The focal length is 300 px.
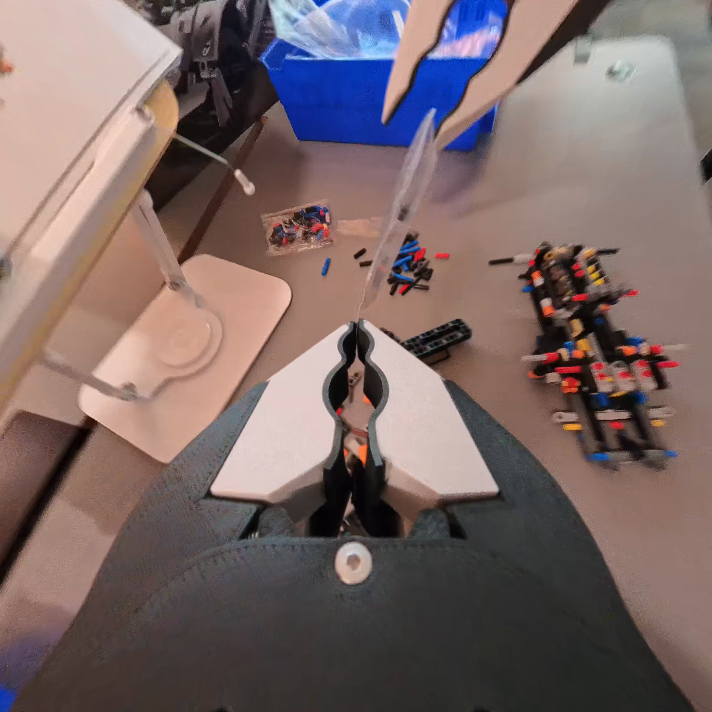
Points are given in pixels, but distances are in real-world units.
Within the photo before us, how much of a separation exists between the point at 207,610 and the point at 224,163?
57.7cm

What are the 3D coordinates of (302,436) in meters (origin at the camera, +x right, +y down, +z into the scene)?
(-0.014, 0.021, 0.076)

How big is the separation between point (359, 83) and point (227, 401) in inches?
15.82

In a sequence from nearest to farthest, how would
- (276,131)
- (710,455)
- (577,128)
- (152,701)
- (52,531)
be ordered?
1. (152,701)
2. (710,455)
3. (52,531)
4. (577,128)
5. (276,131)

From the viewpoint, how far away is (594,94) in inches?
15.89

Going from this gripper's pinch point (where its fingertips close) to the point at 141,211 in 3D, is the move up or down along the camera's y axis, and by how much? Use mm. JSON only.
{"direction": "up", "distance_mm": 110}

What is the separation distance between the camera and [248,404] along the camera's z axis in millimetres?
86

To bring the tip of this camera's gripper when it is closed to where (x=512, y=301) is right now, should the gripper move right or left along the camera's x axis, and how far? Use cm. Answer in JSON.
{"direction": "right", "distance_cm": 15.9}

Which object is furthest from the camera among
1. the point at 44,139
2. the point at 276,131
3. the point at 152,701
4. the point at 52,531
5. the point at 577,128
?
the point at 276,131

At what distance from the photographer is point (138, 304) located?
0.377m

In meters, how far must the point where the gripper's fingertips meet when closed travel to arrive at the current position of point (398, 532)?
0.180

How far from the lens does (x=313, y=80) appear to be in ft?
1.227

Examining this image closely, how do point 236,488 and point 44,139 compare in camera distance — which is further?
point 44,139

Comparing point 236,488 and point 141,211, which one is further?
point 141,211

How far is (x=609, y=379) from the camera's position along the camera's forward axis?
0.235m

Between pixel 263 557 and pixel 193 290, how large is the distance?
1.262 ft

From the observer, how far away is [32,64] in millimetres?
183

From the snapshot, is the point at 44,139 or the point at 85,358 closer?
the point at 44,139

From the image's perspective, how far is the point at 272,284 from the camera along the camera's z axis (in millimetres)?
355

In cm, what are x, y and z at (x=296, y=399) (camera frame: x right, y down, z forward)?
(-1.8, 1.3, 8.8)

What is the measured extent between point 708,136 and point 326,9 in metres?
1.924

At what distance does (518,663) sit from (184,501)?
0.062 m

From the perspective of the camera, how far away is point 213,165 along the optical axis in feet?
1.552

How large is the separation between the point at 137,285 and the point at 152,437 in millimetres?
214

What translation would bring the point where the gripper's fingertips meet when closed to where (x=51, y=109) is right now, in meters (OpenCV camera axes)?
(-0.186, -0.135, 0.031)

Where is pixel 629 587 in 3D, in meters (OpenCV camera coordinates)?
(0.188, 0.159, 0.205)

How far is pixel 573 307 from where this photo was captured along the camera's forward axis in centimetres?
26.8
